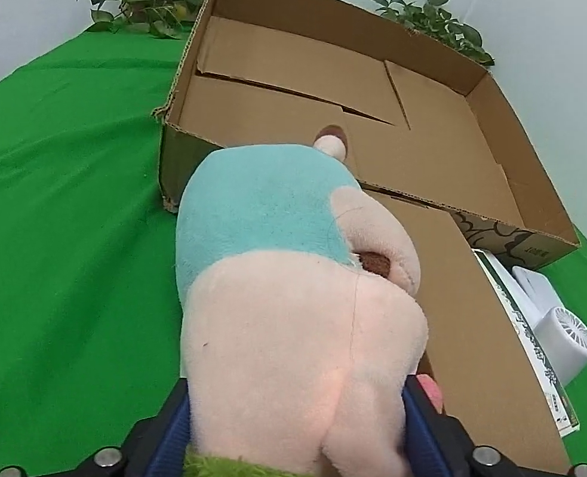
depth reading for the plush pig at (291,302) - 0.112m
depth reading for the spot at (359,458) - 0.088m
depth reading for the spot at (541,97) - 0.837m
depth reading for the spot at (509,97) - 0.953m
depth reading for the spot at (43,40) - 0.984m
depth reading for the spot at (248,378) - 0.102m
